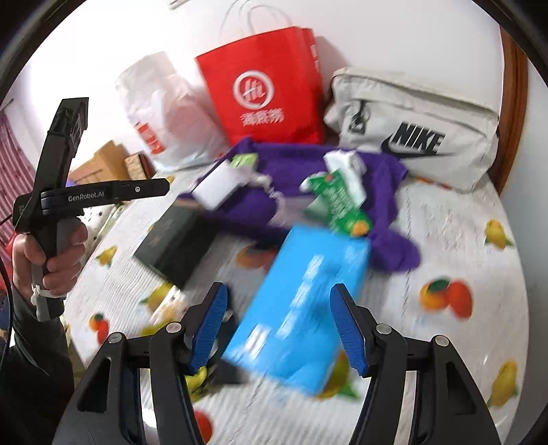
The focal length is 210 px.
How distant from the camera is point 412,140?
27.2 centimetres

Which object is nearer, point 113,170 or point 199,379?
point 199,379

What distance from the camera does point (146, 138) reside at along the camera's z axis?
0.413 m

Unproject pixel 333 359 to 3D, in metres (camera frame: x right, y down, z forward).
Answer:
(0.044, 0.101, 0.143)

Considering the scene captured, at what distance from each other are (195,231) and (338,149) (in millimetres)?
284

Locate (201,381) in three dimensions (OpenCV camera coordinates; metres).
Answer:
(-0.082, 0.158, 0.172)

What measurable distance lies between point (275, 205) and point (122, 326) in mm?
328

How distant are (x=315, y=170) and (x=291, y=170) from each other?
4.6 centimetres

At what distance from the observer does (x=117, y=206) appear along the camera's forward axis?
1.004 metres

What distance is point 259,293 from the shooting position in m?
0.190

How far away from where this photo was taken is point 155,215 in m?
0.415

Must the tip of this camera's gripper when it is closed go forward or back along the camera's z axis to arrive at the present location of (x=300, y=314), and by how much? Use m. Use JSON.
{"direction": "forward", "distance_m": 0.036}

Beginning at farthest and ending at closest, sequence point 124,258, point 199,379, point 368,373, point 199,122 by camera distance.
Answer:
1. point 199,122
2. point 124,258
3. point 199,379
4. point 368,373

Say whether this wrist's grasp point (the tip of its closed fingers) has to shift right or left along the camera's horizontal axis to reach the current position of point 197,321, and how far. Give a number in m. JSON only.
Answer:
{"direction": "left", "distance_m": 0.035}

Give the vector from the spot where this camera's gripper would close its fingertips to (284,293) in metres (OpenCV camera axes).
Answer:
(0.005, 0.017, 0.052)

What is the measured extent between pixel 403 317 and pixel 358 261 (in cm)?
9.2

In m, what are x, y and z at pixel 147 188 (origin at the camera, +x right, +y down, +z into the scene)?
(-0.125, -0.042, 0.170)

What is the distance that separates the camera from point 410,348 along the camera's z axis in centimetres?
6.5

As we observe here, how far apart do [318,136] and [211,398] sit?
0.475 m

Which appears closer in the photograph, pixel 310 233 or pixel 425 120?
pixel 310 233

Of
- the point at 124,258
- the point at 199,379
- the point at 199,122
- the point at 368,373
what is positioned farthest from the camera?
the point at 199,122

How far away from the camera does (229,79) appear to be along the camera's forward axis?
34.0 cm

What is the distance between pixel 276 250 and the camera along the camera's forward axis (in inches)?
11.29

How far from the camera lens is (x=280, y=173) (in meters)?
0.393

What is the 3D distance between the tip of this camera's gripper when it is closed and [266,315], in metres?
0.056

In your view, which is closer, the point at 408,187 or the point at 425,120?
the point at 425,120

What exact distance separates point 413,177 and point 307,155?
0.690 ft
